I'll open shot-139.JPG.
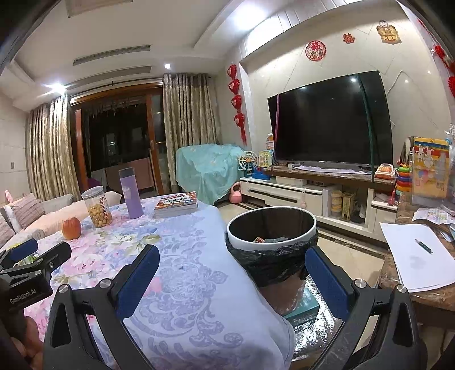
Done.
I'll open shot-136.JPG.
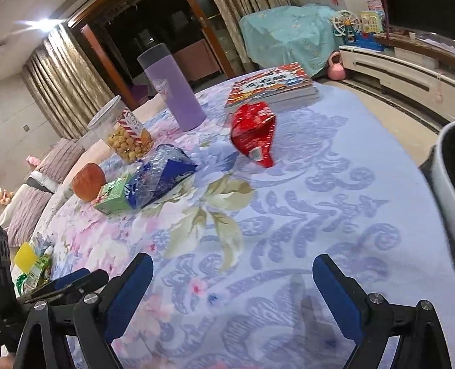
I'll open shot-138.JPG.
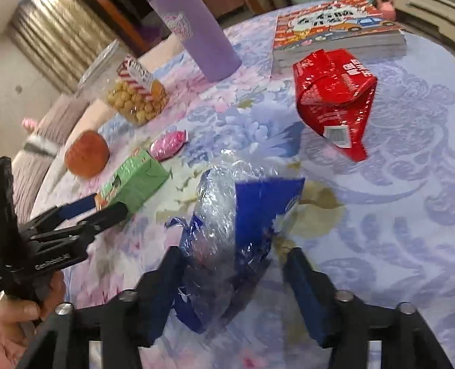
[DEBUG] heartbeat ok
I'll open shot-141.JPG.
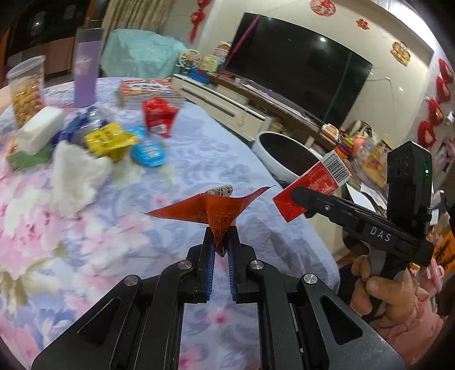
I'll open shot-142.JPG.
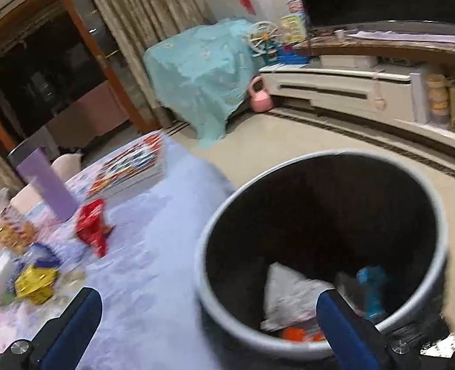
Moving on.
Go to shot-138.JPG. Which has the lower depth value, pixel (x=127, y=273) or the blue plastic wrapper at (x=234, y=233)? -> the blue plastic wrapper at (x=234, y=233)
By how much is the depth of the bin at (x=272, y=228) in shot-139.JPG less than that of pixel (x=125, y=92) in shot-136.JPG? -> 186.3 cm
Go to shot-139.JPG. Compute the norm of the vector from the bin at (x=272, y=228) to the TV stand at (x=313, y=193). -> 97.5 cm
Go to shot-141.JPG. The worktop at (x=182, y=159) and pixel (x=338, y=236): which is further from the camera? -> pixel (x=338, y=236)
